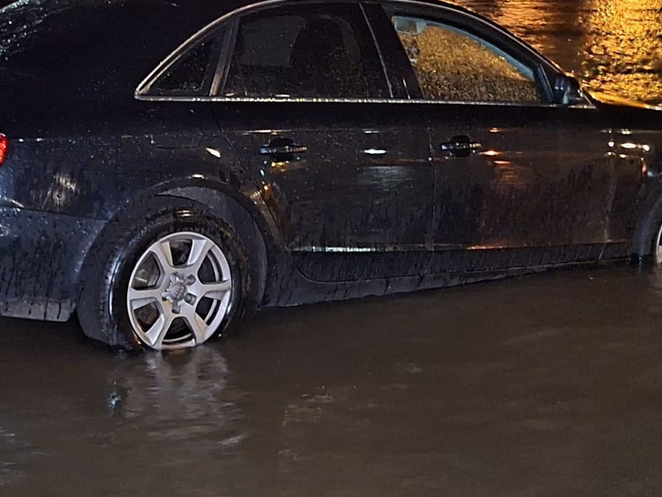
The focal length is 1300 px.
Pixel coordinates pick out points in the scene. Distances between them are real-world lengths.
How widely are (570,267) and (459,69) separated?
1.36 metres

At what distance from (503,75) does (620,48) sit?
12770mm

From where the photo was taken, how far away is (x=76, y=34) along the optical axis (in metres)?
5.55

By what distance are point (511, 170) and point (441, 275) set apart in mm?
599

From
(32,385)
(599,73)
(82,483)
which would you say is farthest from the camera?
(599,73)

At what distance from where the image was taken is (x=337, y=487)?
4290 mm

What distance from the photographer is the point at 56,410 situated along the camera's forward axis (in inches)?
189

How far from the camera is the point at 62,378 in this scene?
5096mm

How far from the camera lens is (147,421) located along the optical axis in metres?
4.73

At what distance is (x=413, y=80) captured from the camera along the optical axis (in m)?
6.02

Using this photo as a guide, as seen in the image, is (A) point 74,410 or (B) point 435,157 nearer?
(A) point 74,410

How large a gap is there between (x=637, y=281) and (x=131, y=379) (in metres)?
2.95

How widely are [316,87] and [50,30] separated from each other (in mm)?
1211

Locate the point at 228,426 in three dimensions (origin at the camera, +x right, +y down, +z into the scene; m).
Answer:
(-0.37, 0.64, 4.74)

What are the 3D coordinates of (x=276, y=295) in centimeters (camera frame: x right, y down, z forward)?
(-24, 20, 568)

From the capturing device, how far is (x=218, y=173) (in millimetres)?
5281

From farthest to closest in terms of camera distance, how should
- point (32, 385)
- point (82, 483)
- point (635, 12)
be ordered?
point (635, 12), point (32, 385), point (82, 483)

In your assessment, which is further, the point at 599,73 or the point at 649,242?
the point at 599,73

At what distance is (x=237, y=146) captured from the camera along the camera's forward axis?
536cm

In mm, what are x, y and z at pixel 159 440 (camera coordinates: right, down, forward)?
(-605, 672, 4581)

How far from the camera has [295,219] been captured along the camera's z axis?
18.3 feet

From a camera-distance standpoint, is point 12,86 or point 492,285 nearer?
point 12,86

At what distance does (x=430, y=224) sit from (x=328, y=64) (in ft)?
2.86
